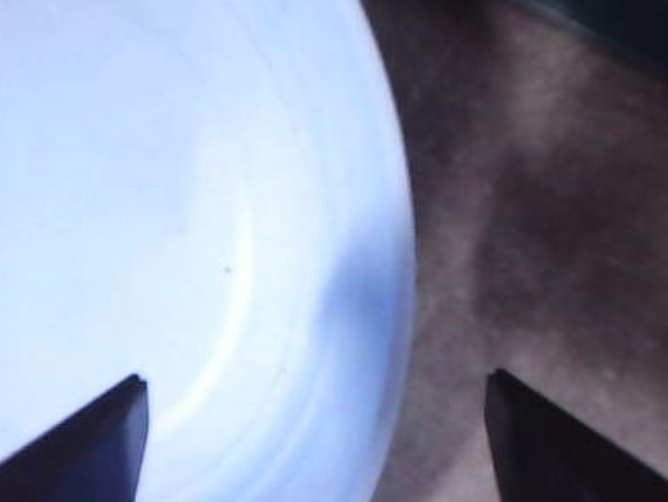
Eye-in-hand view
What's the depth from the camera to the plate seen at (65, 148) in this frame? 168 millimetres.
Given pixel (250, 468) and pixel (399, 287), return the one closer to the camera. Pixel (399, 287).
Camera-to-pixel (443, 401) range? 145 millimetres.
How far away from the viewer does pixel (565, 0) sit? 122 millimetres.
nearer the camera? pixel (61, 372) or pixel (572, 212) Pixel (572, 212).
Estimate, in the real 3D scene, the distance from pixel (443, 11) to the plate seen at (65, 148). 88 millimetres.
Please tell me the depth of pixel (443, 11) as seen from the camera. 135 millimetres.
